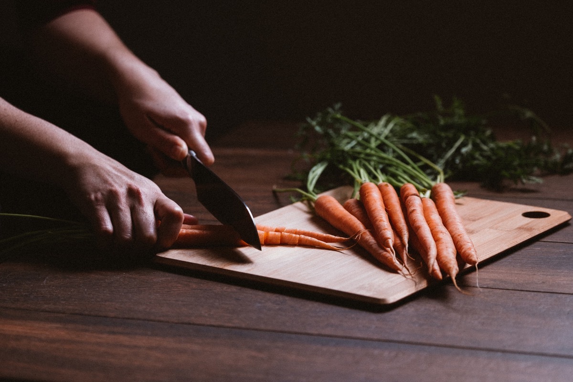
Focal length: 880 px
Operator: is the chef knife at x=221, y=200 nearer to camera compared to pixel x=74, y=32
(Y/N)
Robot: Y
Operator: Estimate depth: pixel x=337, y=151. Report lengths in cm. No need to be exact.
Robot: 132 centimeters
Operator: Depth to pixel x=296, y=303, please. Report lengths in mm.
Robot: 881 millimeters
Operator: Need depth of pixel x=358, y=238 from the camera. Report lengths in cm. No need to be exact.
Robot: 100 centimeters
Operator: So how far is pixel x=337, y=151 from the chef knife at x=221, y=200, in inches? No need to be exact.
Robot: 14 inches
